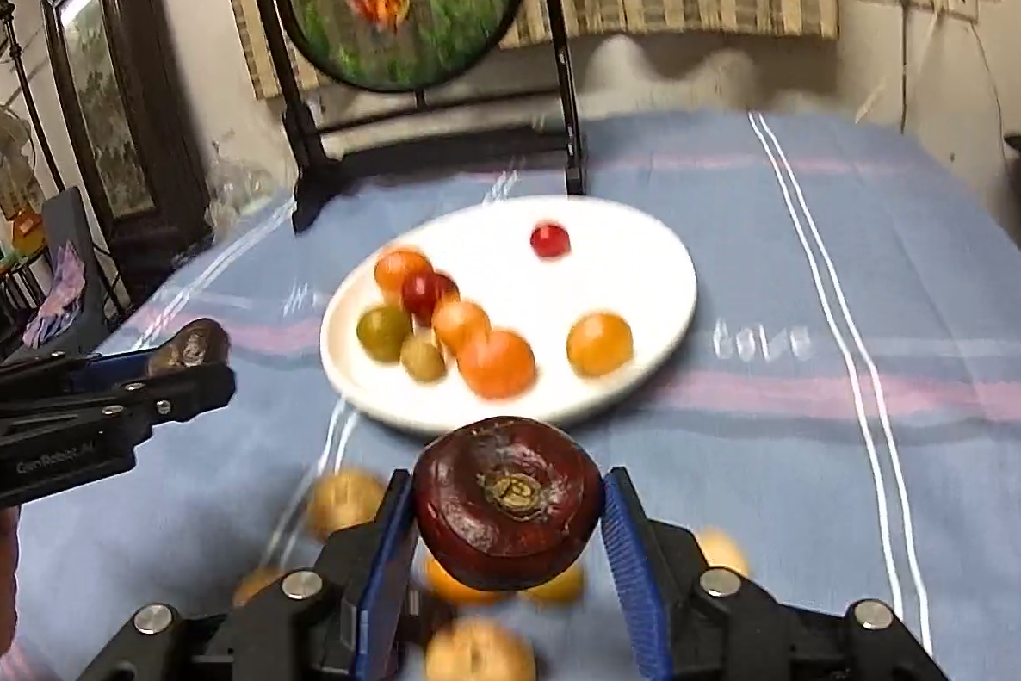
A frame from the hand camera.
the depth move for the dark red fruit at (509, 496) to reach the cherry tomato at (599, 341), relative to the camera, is farther
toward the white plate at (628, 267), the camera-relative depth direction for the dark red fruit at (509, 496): farther
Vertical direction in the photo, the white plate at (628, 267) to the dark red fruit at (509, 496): down.
